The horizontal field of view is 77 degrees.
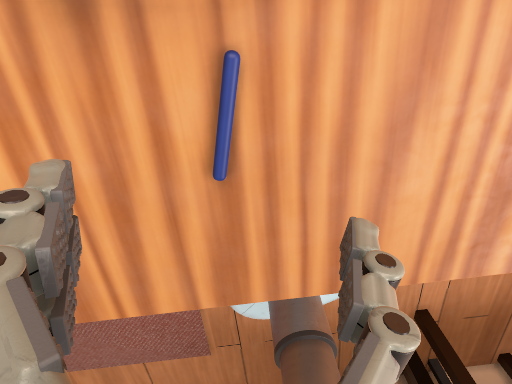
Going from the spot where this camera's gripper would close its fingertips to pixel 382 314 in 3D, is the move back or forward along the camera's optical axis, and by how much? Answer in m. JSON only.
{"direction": "back", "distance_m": 0.048}

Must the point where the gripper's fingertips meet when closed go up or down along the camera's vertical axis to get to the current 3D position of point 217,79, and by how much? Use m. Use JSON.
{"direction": "up", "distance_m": 0.111}

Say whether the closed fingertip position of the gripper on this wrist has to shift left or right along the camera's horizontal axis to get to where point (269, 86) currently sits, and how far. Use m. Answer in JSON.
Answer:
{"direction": "right", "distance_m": 0.029}

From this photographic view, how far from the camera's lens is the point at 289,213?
353mm

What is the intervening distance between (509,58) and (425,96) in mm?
76

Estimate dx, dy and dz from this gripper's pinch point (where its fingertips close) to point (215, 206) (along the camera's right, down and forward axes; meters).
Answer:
(-0.026, 0.003, 0.198)

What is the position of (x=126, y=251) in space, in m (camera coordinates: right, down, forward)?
(-0.147, 0.068, 0.364)

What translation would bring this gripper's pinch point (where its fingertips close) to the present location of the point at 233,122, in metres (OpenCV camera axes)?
(-0.004, -0.078, 0.155)

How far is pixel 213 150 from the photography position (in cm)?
31.1

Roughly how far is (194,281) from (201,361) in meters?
1.549

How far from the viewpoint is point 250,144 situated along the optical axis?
1.020 feet

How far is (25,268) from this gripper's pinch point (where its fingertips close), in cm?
7.7

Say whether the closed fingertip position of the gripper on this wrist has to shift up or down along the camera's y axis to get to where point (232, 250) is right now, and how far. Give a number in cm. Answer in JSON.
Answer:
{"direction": "down", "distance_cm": 5.5}

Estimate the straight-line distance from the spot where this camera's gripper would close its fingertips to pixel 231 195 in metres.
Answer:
0.193

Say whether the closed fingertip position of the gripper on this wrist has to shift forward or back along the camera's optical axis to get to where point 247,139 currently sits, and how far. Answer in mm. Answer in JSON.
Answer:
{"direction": "forward", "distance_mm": 164}

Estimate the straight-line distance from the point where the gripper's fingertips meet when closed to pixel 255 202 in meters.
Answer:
0.200

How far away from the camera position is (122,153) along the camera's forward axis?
0.307 metres

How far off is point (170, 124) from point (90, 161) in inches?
3.46

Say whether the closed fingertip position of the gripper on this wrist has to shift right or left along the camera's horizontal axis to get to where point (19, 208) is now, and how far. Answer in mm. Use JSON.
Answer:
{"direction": "left", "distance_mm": 52}

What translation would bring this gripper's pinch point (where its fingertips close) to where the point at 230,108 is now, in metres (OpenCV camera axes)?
(-0.005, -0.086, 0.135)
